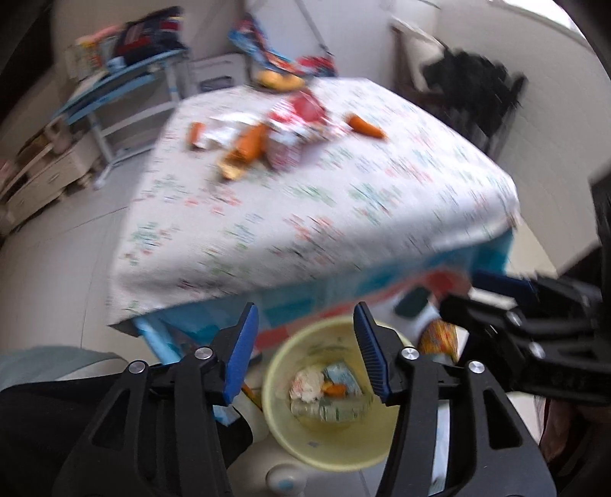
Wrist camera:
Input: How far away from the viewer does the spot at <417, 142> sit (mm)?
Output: About 275 millimeters
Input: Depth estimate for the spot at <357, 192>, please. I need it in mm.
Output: About 201 millimeters
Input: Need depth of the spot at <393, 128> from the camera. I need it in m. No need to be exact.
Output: About 0.30 meters
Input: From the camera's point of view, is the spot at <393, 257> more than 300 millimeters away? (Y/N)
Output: N
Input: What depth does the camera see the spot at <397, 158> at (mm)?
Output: About 245 millimeters
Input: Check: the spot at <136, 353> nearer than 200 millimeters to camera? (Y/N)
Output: N
